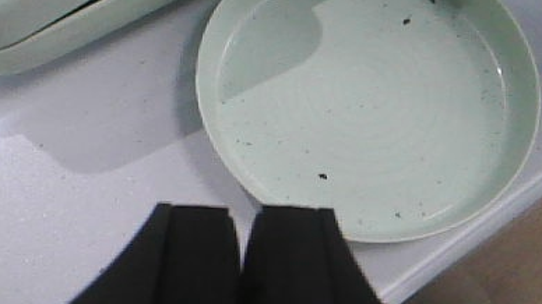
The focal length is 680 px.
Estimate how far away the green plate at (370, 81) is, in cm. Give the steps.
Physical span ≈ 18.4 cm
Edges: (209, 21), (527, 154)
Apparent span = √((527 − 209)² + (154 − 21)²) = 345 px
Depth = focal length × physical span / apparent span = 680 × 18.4 / 345 = 36.3 cm
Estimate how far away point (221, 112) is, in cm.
37.9
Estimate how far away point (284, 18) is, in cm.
40.6
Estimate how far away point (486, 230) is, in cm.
35.6
